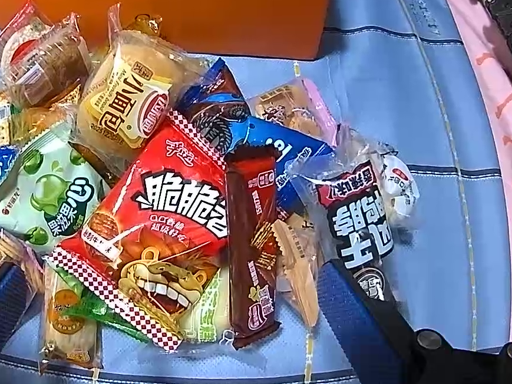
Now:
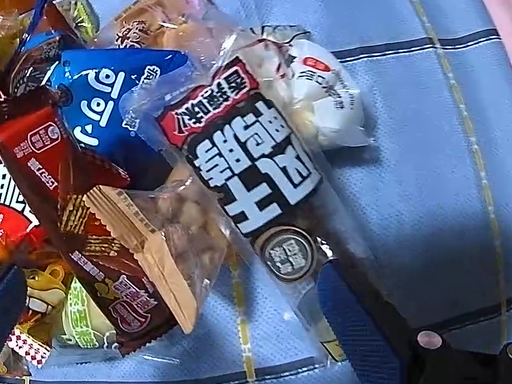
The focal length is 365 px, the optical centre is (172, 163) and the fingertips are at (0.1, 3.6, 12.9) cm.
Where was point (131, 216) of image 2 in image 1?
[293, 244]
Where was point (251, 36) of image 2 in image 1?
[368, 146]
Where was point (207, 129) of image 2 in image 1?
[347, 199]
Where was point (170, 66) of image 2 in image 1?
[318, 151]
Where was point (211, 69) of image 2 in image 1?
[351, 162]
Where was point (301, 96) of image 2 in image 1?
[391, 192]
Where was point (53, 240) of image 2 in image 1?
[238, 251]
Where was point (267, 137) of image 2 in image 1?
[376, 212]
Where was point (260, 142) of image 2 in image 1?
[373, 214]
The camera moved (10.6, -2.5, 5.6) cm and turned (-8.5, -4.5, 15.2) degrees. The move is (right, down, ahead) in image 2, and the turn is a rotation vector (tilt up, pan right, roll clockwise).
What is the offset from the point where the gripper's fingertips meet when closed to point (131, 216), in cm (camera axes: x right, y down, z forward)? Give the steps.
In image 1: (293, 244)
Lens distortion: small
Corrected for the turn = (293, 244) rotated by (8.5, 4.5, -15.2) degrees = (334, 152)
Disparity in x = 334 - 131 = 203 px
Pixels from centre = 334 - 172 = 162 px
Depth = (focal length · move right - pixels from centre · move ahead) / disparity = (365 · 10.6 - 162 · 5.6) / 203 = (3869 - 907.2) / 203 = 2961.8 / 203 = 14.6 cm
Right of the camera = (x - centre x) · depth / focal length = (131 - 172) · 14.6 / 365 = -1.6 cm
Down from the camera = (y - centre y) · depth / focal length = (216 - 163) · 14.6 / 365 = 2.1 cm
From the fingertips = (right, down, depth) - fingertips = (-1.6, 2.1, 14.6) - (0.1, 3.6, 12.9) = (-1.7, -1.5, 1.7) cm
If I closed now, would that point be between the fingertips? no
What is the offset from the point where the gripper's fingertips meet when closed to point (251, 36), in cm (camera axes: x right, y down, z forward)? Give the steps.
In image 1: (368, 146)
Lens distortion: too large to triangulate
Depth ≈ 14.5 cm
Right of the camera ≈ 3.3 cm
Down from the camera ≈ -5.4 cm
From the fingertips = (right, down, depth) - fingertips = (3.3, -5.4, 14.5) - (0.1, 3.6, 12.9) = (3.2, -9.0, 1.6) cm
If I closed now, would that point be between the fingertips? no
